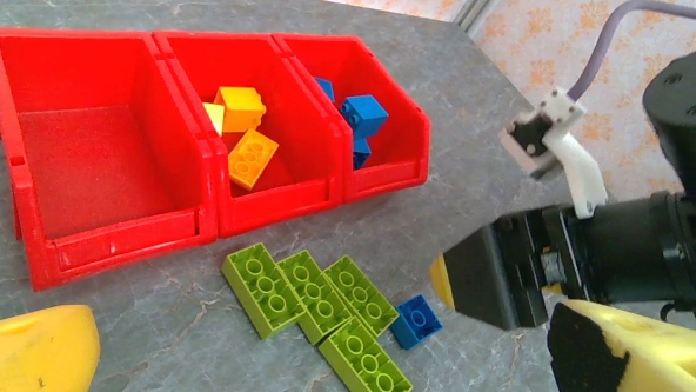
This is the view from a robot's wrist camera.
- From the camera's view, to catch the orange-yellow brick at (255,148) before it topples sideways into the small blue brick at (417,321), put the support on its right or left side?
- Right.
- If you covered the right half of this photo with your hand, would most of the red tray at (112,172) still be visible?
- Yes.
- A puck slides from the red tray at (112,172) horizontally toward the left border of the image. Will it go over the image's central vertical line?
- No.
- After turning the image 90 degrees clockwise, is the small blue brick at (417,321) above or below the orange-yellow brick at (255,148)?
- Below.
